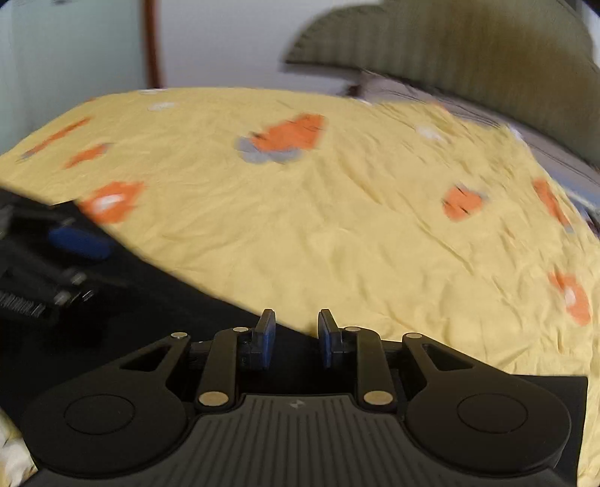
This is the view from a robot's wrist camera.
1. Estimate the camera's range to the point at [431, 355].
I'd say 7.8 centimeters.
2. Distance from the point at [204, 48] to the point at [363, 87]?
Approximately 82.3 centimeters.
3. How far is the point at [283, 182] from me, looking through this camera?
The depth is 34.2 centimeters.
